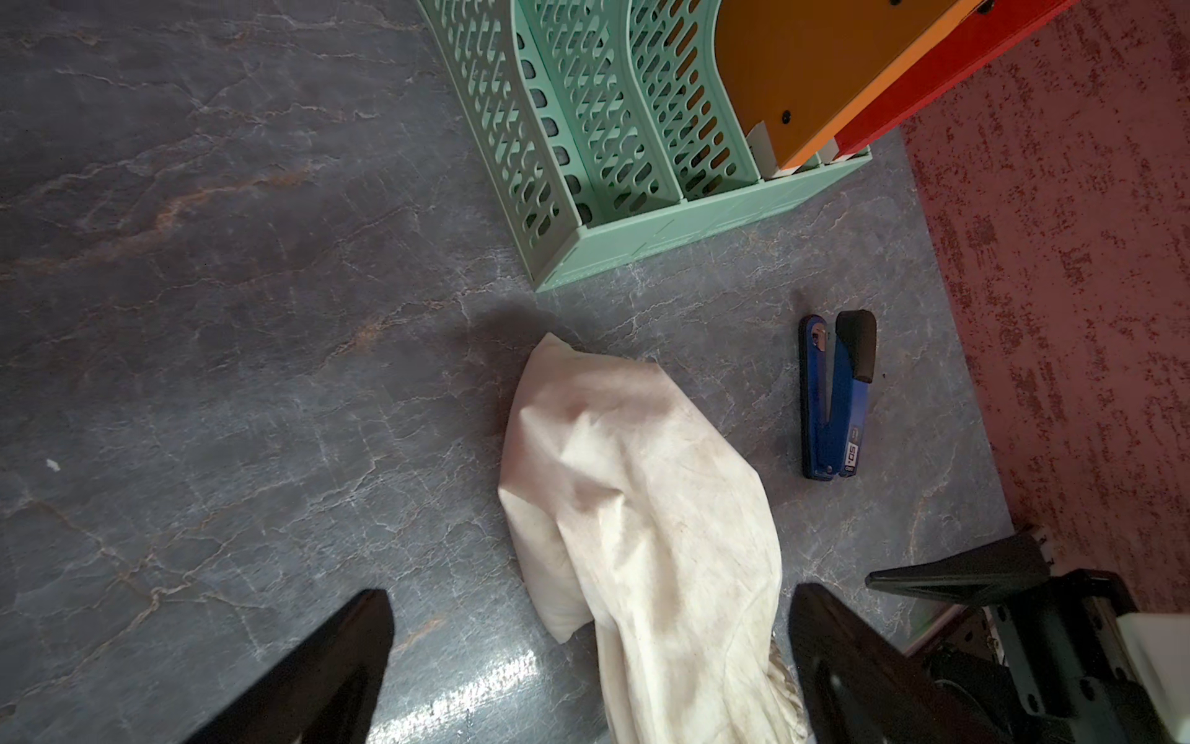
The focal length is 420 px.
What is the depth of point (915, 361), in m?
0.52
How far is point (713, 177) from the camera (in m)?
0.34
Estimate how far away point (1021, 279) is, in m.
0.57
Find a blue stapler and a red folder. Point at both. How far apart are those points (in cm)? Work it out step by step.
Blue stapler: at (832, 427), depth ≈ 38.8 cm
Red folder: at (998, 29), depth ≈ 25.0 cm
Offset in the image plane ≈ 24.2 cm
Depth offset = 38.8 - 25.0 = 13.8 cm
Total distance = √(offset in the image plane² + depth offset²) = √(24.2² + 13.8²) = 27.9 cm
